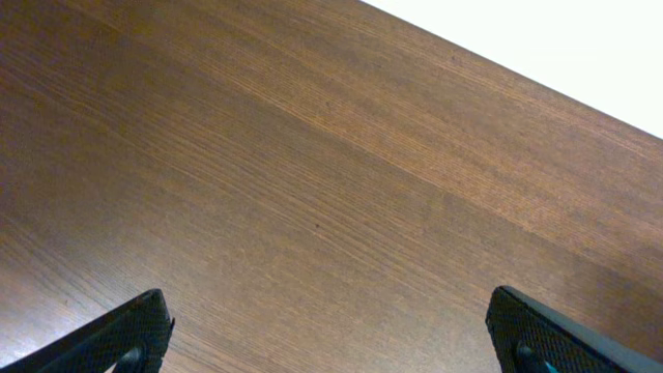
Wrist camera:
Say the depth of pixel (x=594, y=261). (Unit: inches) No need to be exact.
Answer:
13 in
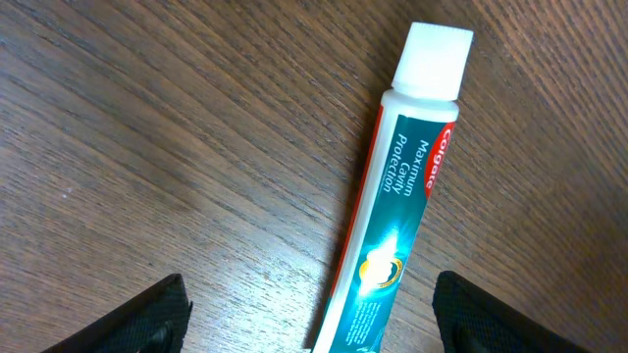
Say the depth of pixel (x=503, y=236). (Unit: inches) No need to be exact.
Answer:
5 in
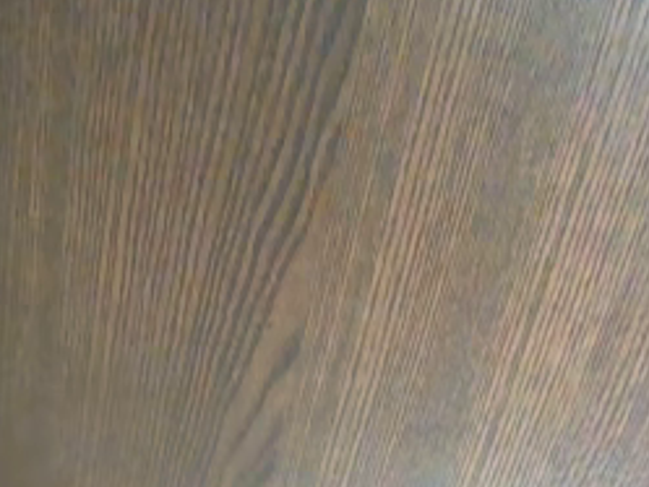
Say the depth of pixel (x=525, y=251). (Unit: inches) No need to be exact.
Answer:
11 in
